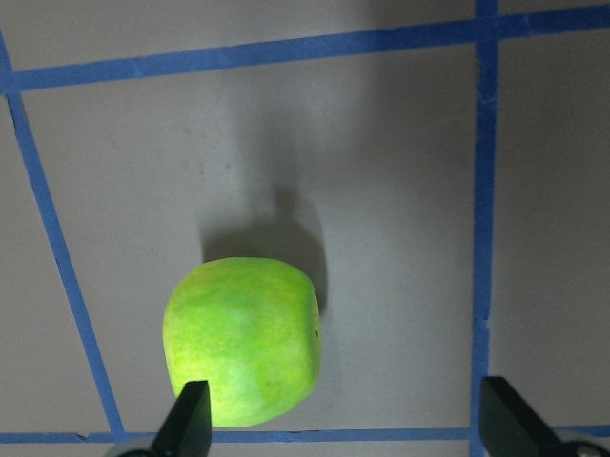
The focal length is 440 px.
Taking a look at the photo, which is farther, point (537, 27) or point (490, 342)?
point (490, 342)

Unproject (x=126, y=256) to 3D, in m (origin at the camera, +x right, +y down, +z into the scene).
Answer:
(-0.105, 0.015, 0.256)

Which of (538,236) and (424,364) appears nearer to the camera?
(538,236)

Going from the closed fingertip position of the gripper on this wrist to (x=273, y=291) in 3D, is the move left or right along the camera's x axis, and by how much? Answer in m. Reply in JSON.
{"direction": "left", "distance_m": 0.028}

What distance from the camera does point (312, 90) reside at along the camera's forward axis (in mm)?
215

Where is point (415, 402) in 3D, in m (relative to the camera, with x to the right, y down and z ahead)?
(0.067, 0.108, 0.277)

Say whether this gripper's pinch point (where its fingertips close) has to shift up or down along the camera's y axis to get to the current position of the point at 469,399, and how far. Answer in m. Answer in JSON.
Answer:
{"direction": "down", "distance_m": 0.047}

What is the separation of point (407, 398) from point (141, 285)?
0.581ft

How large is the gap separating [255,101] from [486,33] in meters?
0.111

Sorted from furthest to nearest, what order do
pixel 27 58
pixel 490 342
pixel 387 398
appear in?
pixel 387 398 > pixel 490 342 > pixel 27 58

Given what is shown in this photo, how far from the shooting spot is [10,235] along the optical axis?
258mm

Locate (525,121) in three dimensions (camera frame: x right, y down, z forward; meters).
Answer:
(0.105, -0.052, 0.212)

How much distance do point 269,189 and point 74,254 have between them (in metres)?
0.124

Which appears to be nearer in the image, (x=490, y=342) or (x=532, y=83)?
(x=532, y=83)

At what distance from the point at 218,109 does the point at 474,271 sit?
0.526 feet

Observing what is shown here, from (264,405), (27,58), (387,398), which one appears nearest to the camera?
(264,405)

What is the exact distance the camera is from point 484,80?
0.207 metres

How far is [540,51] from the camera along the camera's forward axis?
0.201 meters

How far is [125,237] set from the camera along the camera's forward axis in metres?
0.252

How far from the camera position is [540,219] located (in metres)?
0.229

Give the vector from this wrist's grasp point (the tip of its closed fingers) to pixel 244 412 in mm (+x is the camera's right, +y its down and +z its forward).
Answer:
(-40, 21, 30)

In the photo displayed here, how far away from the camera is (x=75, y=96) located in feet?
0.738

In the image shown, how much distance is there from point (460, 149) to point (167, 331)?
0.538ft

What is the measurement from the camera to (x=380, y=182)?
22.9 cm

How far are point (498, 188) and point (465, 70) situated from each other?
6.1 cm

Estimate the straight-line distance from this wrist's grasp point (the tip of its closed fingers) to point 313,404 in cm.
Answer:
13.6

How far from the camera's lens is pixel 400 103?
0.214 metres
